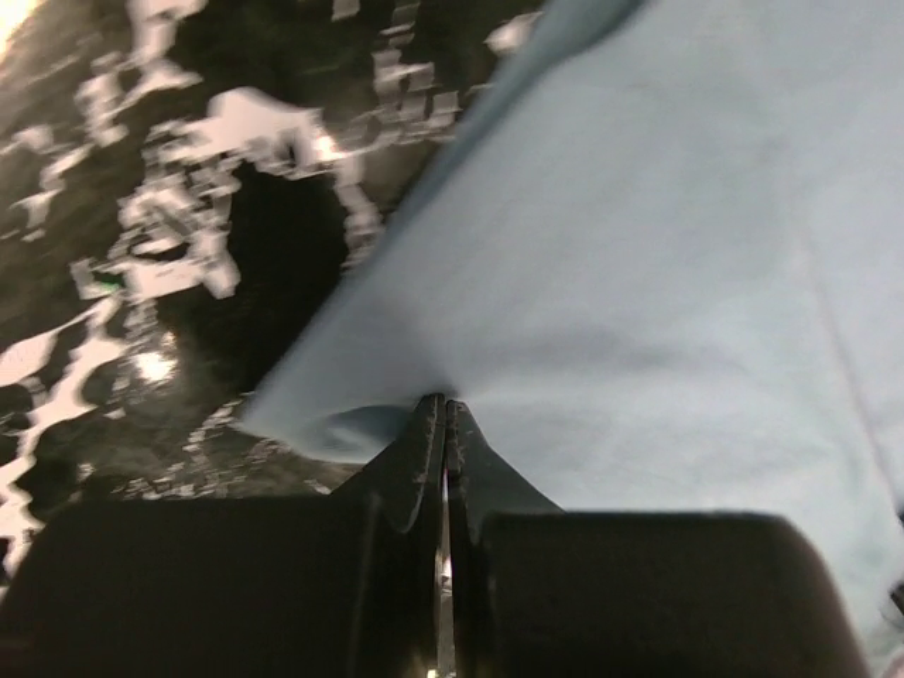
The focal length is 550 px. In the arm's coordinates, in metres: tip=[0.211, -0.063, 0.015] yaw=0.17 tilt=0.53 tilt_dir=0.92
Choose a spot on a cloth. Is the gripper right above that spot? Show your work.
Cloth: at (644, 267)
Where the gripper would land: (435, 399)
Error right in the image ≈ 0.066 m
Error up in the image ≈ 0.031 m
Image right, in the arm's axes = (cos(yaw), sin(yaw)) = (cos(0.17), sin(0.17)) = (0.986, 0.169)
Image up, in the arm's axes = (-sin(yaw), cos(yaw)) = (-0.169, 0.986)
Move = error right * image right + error up * image up = 0.066 * (0.986, 0.169) + 0.031 * (-0.169, 0.986) = (0.060, 0.042) m
New position = tip + move = (0.211, -0.063) + (0.060, 0.042) = (0.271, -0.021) m
Length of the move = sqrt(0.060^2 + 0.042^2) = 0.073 m
Lined up (within 0.02 m)? 0.073 >= 0.02, so no
